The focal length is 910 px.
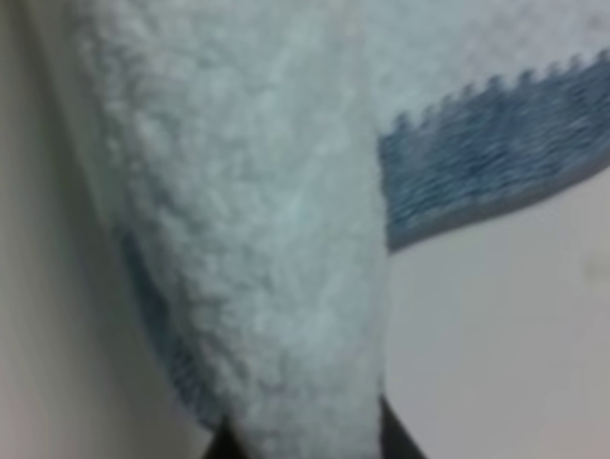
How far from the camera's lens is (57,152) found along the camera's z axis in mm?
250

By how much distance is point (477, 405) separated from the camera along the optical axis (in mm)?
301

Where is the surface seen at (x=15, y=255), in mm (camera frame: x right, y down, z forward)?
(-81, 7, 254)

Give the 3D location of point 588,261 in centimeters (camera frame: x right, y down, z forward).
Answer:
(9.1, 1.0, 29.9)

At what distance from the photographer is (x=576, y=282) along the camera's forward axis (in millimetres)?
300

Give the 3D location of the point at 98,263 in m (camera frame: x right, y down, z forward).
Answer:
(-0.059, 0.010, 0.260)

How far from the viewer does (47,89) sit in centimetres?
24.5

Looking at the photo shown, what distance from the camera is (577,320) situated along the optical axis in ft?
0.994

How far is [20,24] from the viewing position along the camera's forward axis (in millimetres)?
240

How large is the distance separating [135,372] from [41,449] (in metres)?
0.035

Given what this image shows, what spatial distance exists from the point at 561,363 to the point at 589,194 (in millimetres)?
57

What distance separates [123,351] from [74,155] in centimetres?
6.0

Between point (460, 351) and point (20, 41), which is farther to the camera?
point (460, 351)

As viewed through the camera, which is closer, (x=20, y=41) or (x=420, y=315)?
(x=20, y=41)

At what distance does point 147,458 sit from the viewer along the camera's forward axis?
276mm

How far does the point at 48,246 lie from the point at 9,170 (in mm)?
24

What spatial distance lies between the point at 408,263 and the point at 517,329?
45 millimetres

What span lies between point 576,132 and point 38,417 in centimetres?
17.4

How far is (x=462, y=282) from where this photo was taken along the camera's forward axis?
0.950ft

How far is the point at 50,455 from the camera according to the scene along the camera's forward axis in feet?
0.882
